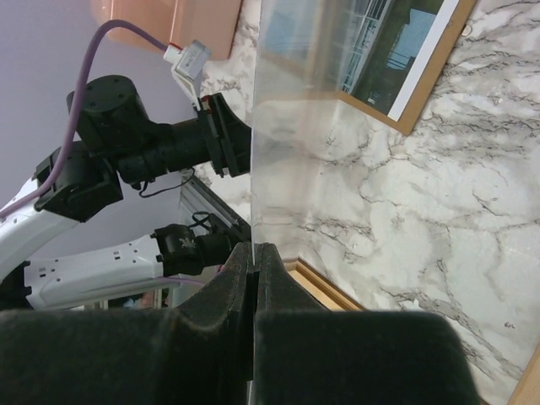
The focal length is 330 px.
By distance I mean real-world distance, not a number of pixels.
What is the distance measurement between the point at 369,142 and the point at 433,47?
0.110 meters

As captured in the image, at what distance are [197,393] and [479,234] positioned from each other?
305 millimetres

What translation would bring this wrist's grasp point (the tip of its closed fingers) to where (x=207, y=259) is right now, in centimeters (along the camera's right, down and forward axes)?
(-11.4, 8.3, 46.8)

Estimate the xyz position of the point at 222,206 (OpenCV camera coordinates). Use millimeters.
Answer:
(-104, 4, 695)

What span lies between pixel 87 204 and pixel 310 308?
37.7 cm

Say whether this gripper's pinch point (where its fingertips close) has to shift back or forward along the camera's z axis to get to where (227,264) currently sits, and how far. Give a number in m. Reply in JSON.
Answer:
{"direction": "back", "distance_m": 0.038}

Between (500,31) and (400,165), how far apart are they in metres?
0.136

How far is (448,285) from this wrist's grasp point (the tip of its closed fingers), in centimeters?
24.2

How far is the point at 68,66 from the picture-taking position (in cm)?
65.1

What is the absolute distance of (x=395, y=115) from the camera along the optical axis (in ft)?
1.112

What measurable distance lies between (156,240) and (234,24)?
40.8 centimetres

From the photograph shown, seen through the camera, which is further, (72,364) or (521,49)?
(521,49)

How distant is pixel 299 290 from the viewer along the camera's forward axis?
0.290ft

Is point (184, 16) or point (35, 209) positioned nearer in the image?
point (35, 209)

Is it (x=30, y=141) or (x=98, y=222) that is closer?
(x=30, y=141)

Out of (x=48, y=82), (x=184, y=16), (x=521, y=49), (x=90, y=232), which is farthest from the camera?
(x=90, y=232)

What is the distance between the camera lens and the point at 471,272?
0.291 meters

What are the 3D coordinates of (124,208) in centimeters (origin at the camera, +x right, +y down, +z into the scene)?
(-37.2, 1.1, 83.1)

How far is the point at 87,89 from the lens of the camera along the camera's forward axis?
0.332 m

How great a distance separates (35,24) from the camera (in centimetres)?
60.0

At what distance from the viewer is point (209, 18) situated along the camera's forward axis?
21.77 inches

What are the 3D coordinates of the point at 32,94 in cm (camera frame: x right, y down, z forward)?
(-46.9, -21.6, 64.0)

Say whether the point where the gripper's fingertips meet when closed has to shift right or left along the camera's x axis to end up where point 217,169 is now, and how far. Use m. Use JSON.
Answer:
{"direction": "left", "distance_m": 0.060}

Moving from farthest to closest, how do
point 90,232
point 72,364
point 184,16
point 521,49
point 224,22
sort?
1. point 90,232
2. point 224,22
3. point 184,16
4. point 521,49
5. point 72,364

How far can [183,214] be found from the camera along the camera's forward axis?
2.938 feet

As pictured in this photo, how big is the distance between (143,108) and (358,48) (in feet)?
0.808

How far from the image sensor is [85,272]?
0.507 metres
